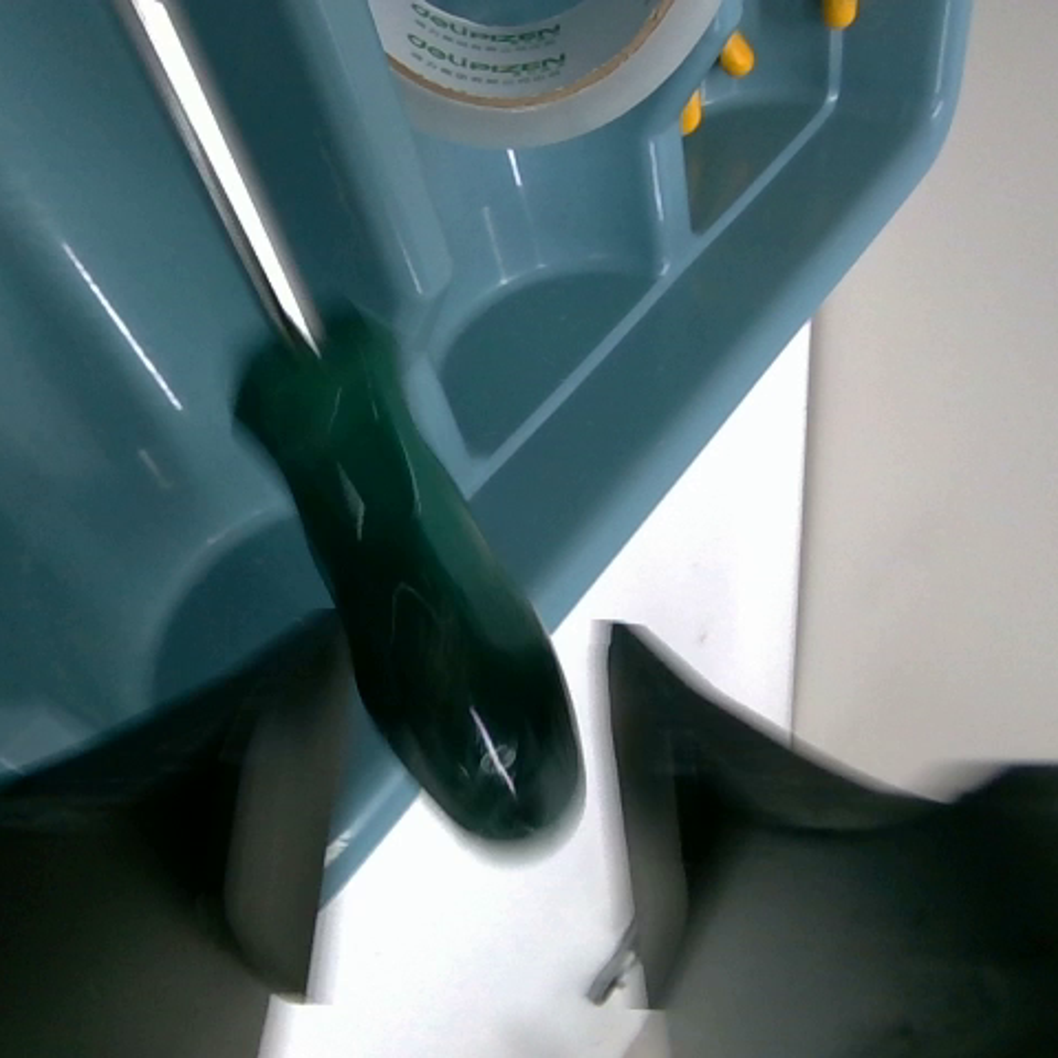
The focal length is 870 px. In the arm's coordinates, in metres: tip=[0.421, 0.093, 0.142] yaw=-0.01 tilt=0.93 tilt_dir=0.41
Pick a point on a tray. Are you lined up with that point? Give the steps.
Tray: pixel (1, 397)
Where the gripper would land if it went straight down: (121, 447)
Offset right in the image ~ -0.022 m
Offset up in the image ~ 0.019 m
Image right, in the arm's axes = (cos(yaw), sin(yaw)) = (cos(-0.01), sin(-0.01)) = (1.000, -0.010)
Image up, in the arm's axes = (-sin(yaw), cos(yaw)) = (0.010, 1.000)
Move = offset right * image right + offset up * image up = -0.022 * (1.000, -0.010) + 0.019 * (0.010, 1.000) = (-0.022, 0.019) m
New position = tip + move = (0.421, 0.093) + (-0.022, 0.019) = (0.399, 0.112) m
Length of the move = sqrt((-0.022)**2 + 0.019**2) = 0.029 m
Lined up (within 0.02 m)? 0.029 >= 0.02, so no
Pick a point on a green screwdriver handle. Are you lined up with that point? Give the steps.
Green screwdriver handle: pixel (430, 640)
Where the gripper would land if it went straight down: (121, 447)
Offset right in the image ~ -0.017 m (measured in the arm's xy plane; from this camera angle, the point appears right of the landing spot)
Offset up in the image ~ 0.012 m (measured in the arm's xy plane; from this camera angle, the point appears below the landing spot)
Image right, in the arm's axes = (cos(yaw), sin(yaw)) = (cos(-0.01), sin(-0.01)) = (1.000, -0.010)
Image up, in the arm's axes = (-sin(yaw), cos(yaw)) = (0.010, 1.000)
Move = offset right * image right + offset up * image up = -0.017 * (1.000, -0.010) + 0.012 * (0.010, 1.000) = (-0.017, 0.012) m
New position = tip + move = (0.421, 0.093) + (-0.017, 0.012) = (0.404, 0.105) m
Length of the move = sqrt((-0.017)**2 + 0.012**2) = 0.021 m
Lined up (within 0.02 m)? 0.021 >= 0.02, so no
